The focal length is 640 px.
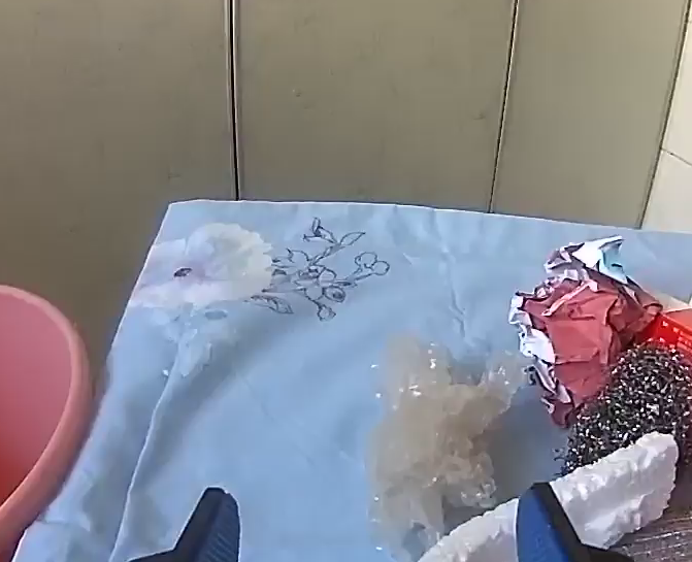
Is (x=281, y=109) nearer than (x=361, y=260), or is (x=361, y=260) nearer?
(x=361, y=260)

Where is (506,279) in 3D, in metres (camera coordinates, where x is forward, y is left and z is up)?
(0.354, -0.091, 0.001)

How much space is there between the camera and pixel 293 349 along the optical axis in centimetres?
29.9

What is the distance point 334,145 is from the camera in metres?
0.824

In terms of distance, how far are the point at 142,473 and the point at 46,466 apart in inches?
1.49

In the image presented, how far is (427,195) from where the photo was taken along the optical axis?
0.922m

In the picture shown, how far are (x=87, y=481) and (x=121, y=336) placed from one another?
9.5 centimetres

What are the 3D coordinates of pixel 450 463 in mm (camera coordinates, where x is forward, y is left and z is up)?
(197, -33, -58)

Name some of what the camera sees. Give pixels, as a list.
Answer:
- clear crumpled plastic wrap (439, 445)

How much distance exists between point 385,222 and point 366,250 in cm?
3.1

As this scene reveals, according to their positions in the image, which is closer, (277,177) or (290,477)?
(290,477)

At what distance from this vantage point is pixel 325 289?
338 millimetres

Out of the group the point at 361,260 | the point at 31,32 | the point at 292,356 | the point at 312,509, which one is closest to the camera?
the point at 312,509

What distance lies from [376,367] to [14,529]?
17.2 cm

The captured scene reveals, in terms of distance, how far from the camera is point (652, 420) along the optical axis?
20.2 centimetres

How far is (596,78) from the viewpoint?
3.031 ft

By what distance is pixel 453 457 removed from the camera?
7.83 inches

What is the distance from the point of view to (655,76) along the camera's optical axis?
38.10 inches
